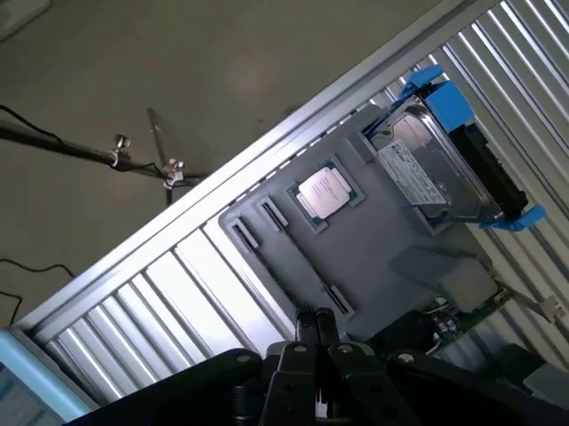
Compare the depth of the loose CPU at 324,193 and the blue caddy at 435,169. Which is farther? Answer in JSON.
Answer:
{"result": "loose CPU"}
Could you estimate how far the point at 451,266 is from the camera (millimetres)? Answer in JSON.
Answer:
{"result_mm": 237}
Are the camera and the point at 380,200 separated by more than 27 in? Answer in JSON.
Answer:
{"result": false}
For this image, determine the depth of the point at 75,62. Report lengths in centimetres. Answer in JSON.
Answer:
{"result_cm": 123.2}
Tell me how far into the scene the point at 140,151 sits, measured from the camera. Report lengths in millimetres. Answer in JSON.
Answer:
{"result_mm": 1223}
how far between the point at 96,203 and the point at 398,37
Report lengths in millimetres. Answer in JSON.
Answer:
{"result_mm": 1179}
